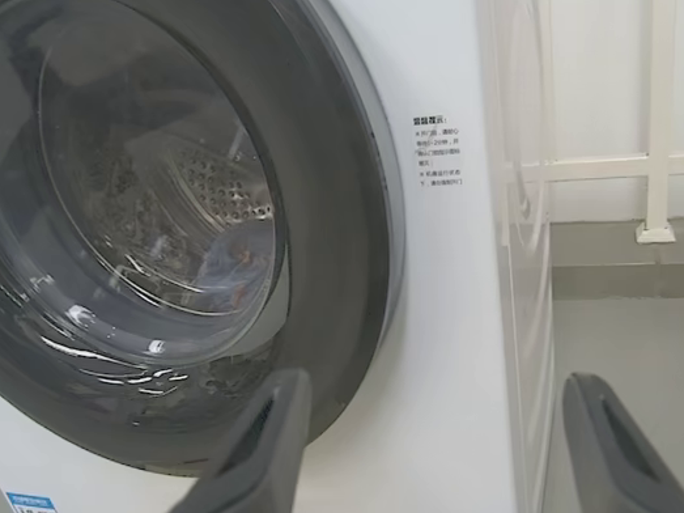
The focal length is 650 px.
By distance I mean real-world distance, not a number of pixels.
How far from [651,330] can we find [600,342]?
92mm

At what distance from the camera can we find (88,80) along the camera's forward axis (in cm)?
52.4

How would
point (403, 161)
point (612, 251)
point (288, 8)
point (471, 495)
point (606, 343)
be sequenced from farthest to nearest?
point (612, 251), point (606, 343), point (471, 495), point (403, 161), point (288, 8)

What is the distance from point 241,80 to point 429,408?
0.880 feet

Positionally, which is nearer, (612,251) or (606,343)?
(606,343)

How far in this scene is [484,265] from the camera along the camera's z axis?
41.9cm

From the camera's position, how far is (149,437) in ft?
1.766

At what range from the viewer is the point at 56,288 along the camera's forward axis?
593mm

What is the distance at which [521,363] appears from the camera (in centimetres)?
51.2

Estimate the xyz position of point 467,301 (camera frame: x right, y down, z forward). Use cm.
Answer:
(8.8, 3.2, 43.4)

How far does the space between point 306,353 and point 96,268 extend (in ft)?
0.813

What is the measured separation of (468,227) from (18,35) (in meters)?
0.364

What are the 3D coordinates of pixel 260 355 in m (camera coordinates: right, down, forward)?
(-0.058, 0.075, 0.484)

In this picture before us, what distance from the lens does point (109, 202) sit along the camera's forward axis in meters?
0.572

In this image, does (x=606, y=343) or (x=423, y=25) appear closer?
(x=423, y=25)

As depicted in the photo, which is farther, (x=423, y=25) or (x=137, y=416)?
(x=137, y=416)

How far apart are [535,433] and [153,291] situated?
38.3 cm

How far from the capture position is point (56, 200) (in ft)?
1.936

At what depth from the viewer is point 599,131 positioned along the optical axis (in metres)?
1.149

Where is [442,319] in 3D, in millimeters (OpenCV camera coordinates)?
(73, 45, 445)

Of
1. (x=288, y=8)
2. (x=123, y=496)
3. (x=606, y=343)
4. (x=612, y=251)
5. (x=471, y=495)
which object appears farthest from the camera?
(x=612, y=251)

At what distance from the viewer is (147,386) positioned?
539mm

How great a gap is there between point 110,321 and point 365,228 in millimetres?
296
